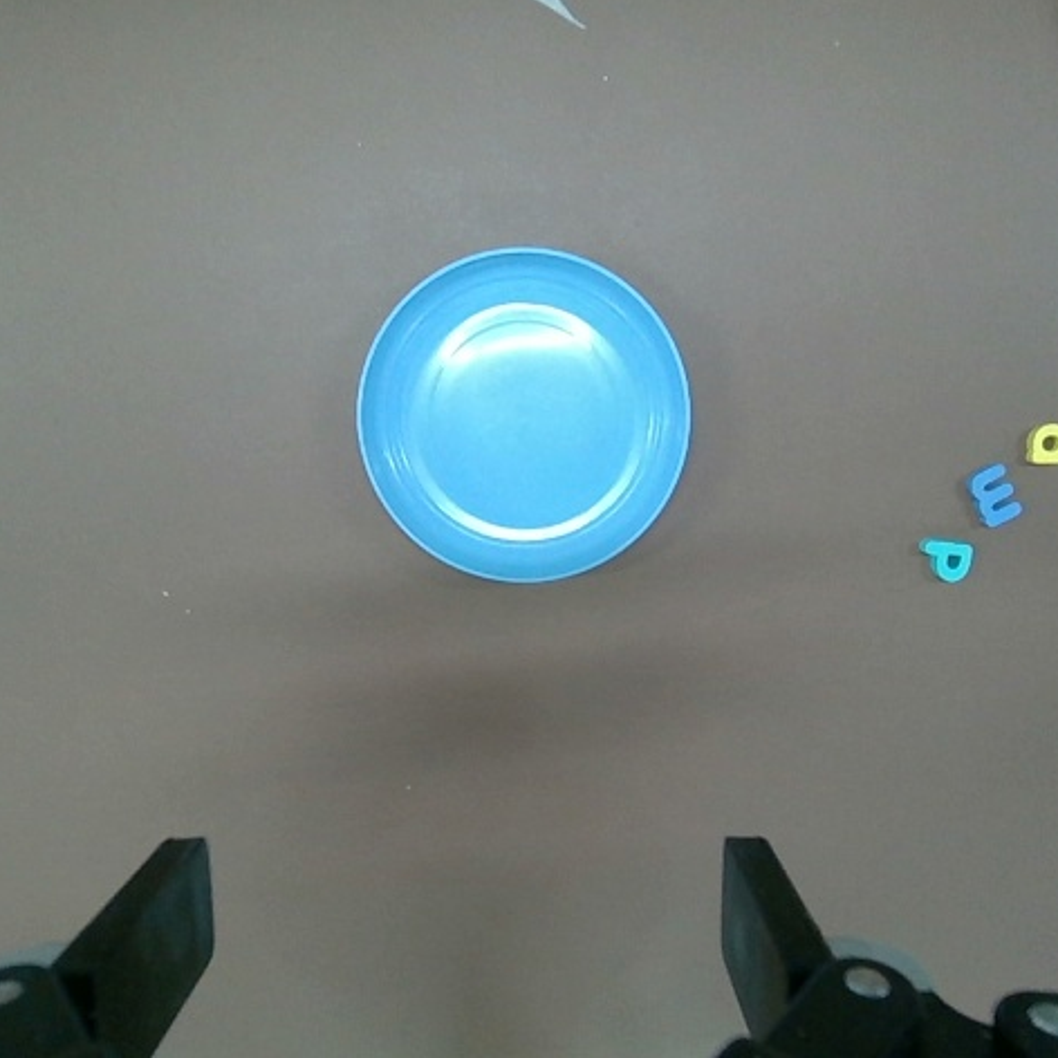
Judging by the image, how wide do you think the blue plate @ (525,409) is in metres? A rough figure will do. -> ~0.20 m
